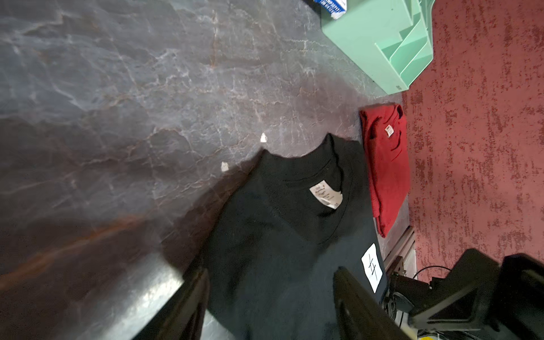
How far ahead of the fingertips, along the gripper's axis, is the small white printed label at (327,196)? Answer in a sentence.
The forward distance from the fingertips along the gripper's axis to the small white printed label at (327,196) is 13.1 cm.
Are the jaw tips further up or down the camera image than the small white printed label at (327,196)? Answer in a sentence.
In the camera image, the jaw tips appear further down.
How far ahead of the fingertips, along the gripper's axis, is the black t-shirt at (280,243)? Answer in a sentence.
The forward distance from the fingertips along the gripper's axis to the black t-shirt at (280,243) is 6.3 cm.
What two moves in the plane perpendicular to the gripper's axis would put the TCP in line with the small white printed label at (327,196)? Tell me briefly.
Shift 7.0 cm right and 4.6 cm down.
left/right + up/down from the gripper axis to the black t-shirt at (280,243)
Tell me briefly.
Go 0.9 cm right and 4.7 cm down.
